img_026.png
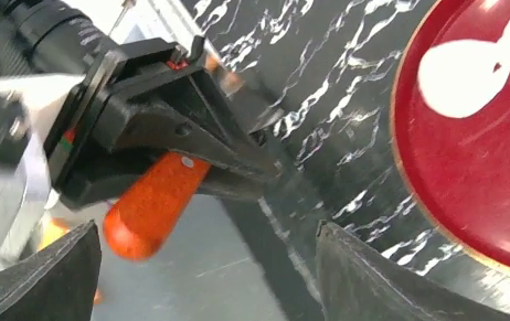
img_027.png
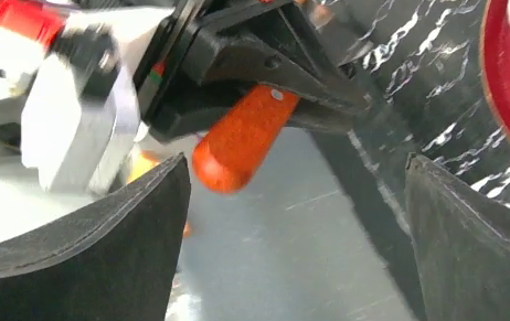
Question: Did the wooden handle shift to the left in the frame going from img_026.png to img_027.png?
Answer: no

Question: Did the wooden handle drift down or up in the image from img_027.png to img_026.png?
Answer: down

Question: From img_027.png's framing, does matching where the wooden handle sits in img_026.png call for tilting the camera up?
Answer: yes

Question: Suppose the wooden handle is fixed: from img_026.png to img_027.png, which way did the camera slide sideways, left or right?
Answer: left

